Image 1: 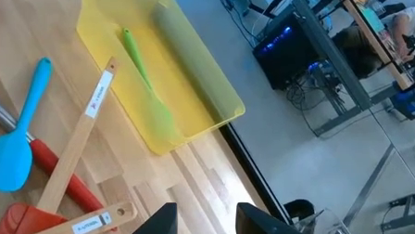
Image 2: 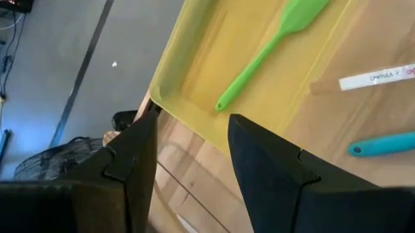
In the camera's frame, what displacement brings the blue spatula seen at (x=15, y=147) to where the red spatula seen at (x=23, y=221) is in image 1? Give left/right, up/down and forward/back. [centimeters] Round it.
right by 1, down by 7, back by 1
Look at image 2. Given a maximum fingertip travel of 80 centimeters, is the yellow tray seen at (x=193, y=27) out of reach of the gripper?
No
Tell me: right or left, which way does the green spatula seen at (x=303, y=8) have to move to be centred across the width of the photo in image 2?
left
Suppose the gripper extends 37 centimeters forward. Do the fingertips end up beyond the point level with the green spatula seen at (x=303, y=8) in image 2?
Yes
